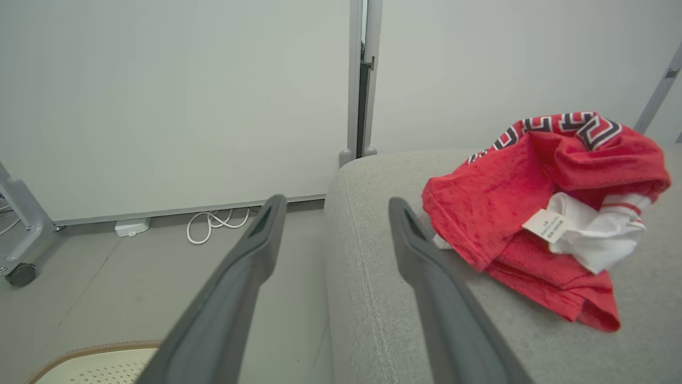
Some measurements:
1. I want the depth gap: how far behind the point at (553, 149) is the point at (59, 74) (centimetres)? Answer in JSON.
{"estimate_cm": 33.5}
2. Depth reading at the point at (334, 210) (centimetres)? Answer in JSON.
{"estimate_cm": 45.7}
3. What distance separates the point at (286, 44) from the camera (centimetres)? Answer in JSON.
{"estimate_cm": 62.7}
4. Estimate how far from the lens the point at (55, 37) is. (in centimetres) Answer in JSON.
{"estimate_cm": 53.1}
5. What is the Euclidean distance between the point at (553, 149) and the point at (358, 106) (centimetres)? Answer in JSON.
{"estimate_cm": 58.0}
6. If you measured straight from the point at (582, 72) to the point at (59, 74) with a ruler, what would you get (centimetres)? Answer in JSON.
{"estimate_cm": 144.9}
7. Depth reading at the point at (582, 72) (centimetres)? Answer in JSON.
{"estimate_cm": 78.2}
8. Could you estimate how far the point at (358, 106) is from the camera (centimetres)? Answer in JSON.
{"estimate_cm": 75.8}
